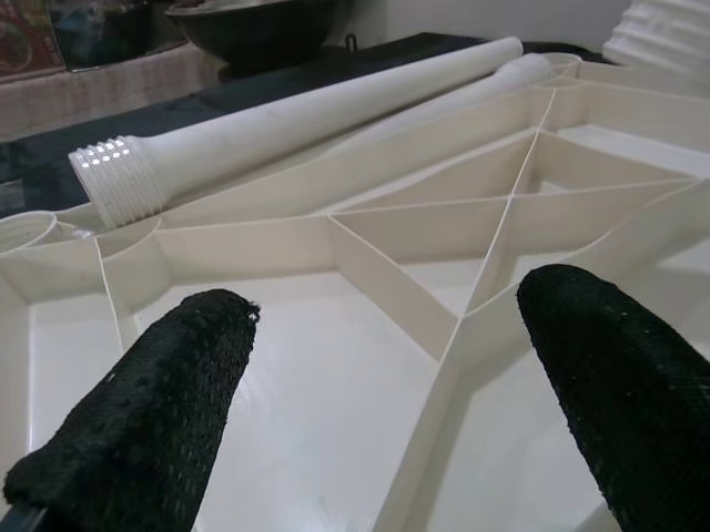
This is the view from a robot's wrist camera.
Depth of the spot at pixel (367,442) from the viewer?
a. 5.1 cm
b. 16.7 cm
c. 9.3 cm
b.
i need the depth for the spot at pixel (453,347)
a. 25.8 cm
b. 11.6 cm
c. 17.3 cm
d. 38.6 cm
c.
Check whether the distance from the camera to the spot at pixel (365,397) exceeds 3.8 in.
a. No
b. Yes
b.
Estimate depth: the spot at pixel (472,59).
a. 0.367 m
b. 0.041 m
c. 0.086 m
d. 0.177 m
a.
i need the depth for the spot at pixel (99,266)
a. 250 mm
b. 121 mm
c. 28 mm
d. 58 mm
a.
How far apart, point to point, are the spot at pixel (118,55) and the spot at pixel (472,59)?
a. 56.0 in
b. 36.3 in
b.
